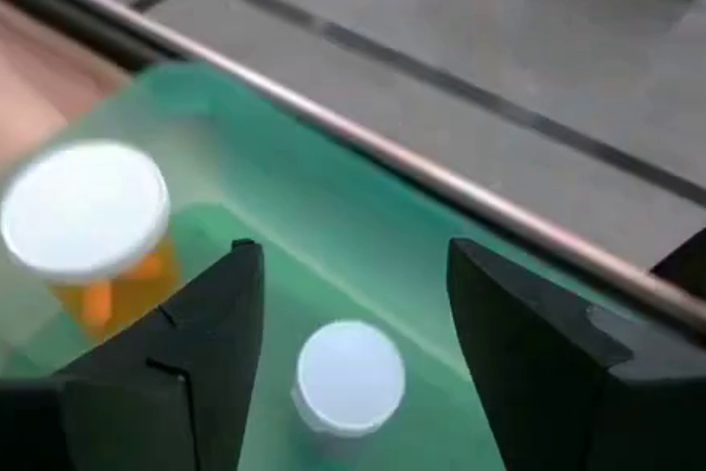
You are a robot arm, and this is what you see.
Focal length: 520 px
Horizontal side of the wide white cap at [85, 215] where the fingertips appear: right
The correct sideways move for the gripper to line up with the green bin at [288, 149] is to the left.
